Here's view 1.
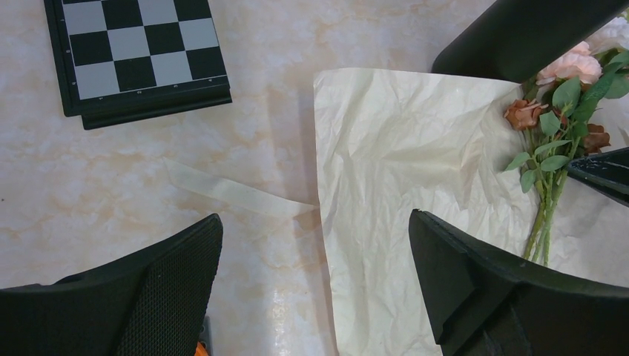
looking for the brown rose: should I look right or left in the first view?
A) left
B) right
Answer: B
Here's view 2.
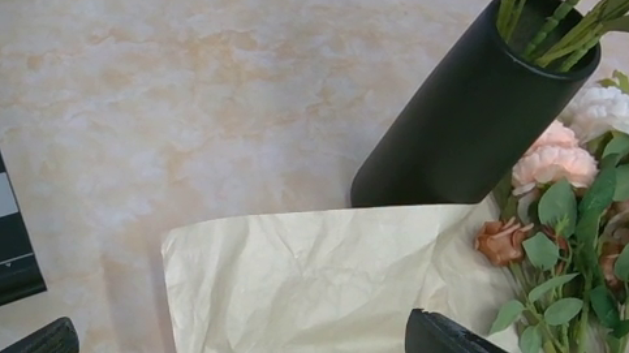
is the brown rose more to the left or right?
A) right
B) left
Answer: A
